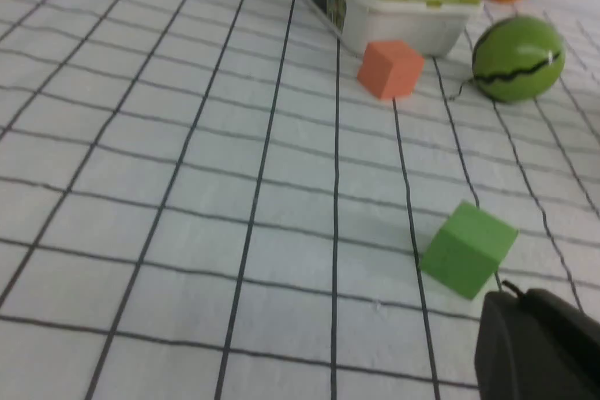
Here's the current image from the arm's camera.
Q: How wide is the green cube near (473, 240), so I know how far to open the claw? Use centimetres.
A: 3.3 cm
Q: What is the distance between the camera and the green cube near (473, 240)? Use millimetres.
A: 264 mm
